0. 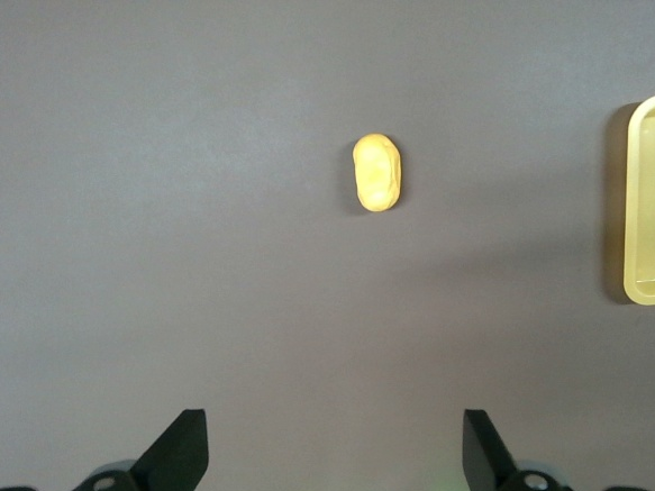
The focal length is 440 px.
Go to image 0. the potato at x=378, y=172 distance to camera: 52.4 centimetres
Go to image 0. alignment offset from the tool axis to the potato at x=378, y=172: right by 2.8 centimetres; up by 15.3 centimetres
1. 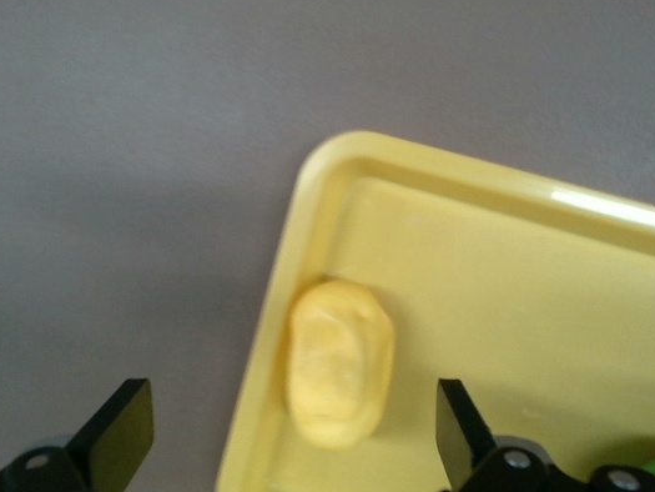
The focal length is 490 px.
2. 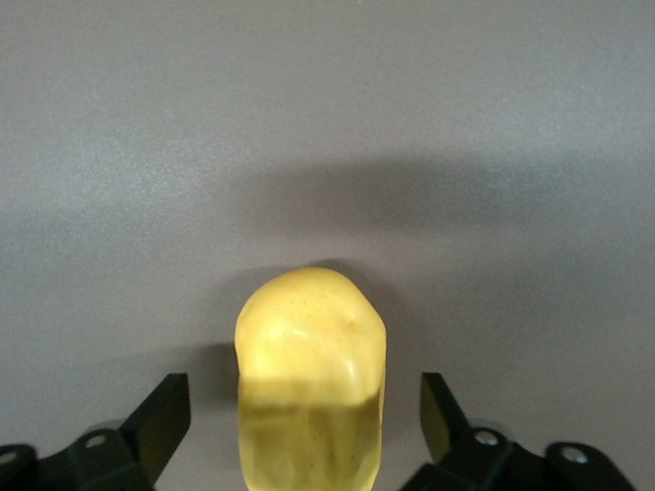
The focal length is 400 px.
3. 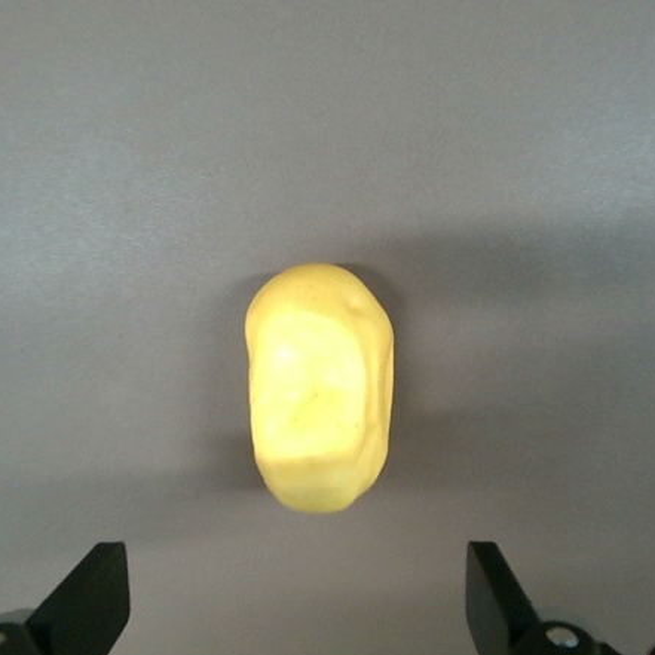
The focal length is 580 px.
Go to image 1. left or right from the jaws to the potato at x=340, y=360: right
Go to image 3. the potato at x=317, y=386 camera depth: 20.4 centimetres
